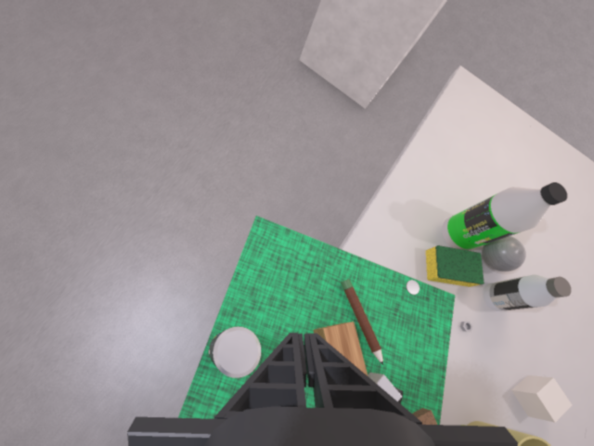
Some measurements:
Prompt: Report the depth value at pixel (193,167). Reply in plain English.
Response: The camera is separated from pixel (193,167) by 129.9 centimetres.

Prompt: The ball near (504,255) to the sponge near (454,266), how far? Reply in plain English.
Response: In the real scene, the ball near (504,255) and the sponge near (454,266) are separated by 9.1 centimetres, point to point.

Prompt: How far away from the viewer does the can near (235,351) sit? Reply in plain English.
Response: The can near (235,351) appears at a camera distance of 37.2 centimetres.

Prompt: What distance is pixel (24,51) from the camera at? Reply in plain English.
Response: Seen from the camera, pixel (24,51) lies at a depth of 126.1 centimetres.

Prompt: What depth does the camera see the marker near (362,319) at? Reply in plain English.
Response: The marker near (362,319) sits 55.1 centimetres from the camera.

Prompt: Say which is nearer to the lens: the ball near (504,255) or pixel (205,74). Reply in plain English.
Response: Between the ball near (504,255) and pixel (205,74), the lens is nearest to the ball near (504,255).

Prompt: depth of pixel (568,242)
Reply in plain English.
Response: Measured from the camera, pixel (568,242) is 74.8 centimetres away.

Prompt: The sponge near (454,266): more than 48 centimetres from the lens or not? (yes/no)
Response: yes

